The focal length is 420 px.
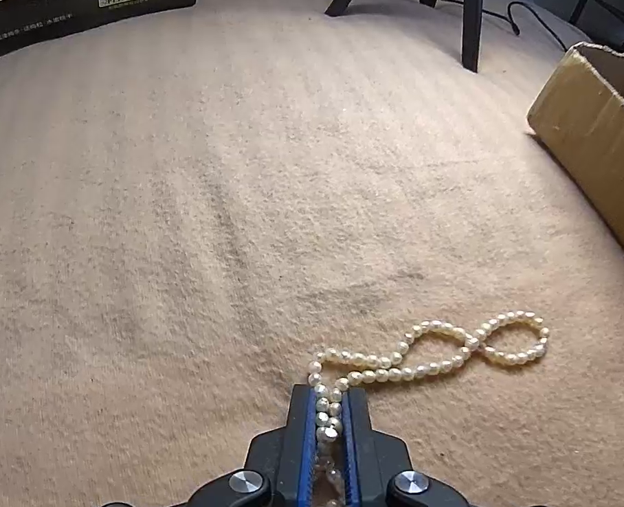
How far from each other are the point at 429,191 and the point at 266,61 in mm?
129

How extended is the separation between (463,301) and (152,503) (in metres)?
0.13

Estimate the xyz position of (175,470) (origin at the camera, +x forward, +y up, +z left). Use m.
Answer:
(0.103, -0.060, 0.039)

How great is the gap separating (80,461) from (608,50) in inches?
13.42

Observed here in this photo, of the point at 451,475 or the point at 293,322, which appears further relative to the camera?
the point at 293,322

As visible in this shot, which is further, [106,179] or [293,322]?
[106,179]

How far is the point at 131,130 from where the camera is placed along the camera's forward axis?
184 mm

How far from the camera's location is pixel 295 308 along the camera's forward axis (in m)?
0.14

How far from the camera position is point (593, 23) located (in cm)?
156.4

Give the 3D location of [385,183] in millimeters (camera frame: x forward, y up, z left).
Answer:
(183, 31, -32)

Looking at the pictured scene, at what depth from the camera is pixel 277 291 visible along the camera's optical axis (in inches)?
5.62

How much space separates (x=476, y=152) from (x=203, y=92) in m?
0.15

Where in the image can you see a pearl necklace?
[447, 349]

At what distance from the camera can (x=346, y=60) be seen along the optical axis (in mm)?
249

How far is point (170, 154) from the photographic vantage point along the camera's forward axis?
176 mm

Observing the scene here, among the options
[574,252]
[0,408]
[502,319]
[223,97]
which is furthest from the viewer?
[223,97]

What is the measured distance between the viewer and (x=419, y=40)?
0.29m

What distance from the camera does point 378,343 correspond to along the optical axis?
0.14 m
